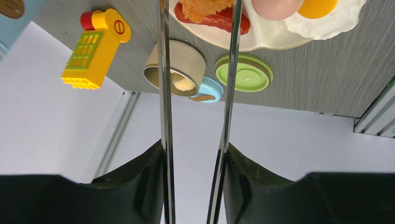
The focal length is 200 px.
sideways offset the green lid seen at 243,72 vs gripper
(Unit: centimeters)
Right by 9 centimeters.
Find the distance between the yellow toy seen at 93,49 and the camera. (Unit: centimeters)
33 centimeters.
Project the fingertip-to-green lid seen at 243,72 vector onto the approach axis: how long is it? (Unit: centimeters)
22 centimeters.
